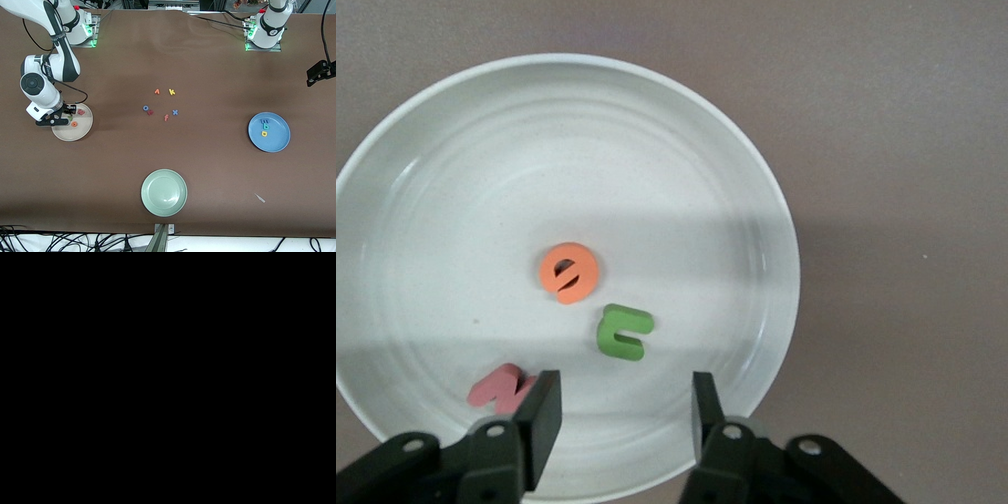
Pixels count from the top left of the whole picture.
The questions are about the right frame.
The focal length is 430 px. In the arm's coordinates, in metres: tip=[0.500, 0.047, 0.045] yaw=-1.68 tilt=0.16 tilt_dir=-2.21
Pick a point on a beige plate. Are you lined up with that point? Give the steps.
Beige plate: at (433, 194)
Spot straight below the gripper: (620, 347)
Offset right in the image ≈ -0.077 m
Offset up in the image ≈ 0.075 m
Image right, in the arm's axes = (cos(yaw), sin(yaw)) = (cos(-1.68), sin(-1.68)) = (-0.109, -0.994)
Image up, in the arm's axes = (-sin(yaw), cos(yaw)) = (0.994, -0.109)
Move = offset right × image right + offset up × image up = -0.077 × (-0.109, -0.994) + 0.075 × (0.994, -0.109) = (0.083, 0.068) m
Goal = tip + move = (0.500, 0.047) + (0.083, 0.068) = (0.583, 0.115) m
Distance to move = √(0.083² + 0.068²) = 0.107 m
Lined up (within 0.02 m)? 0.107 ≥ 0.02, so no
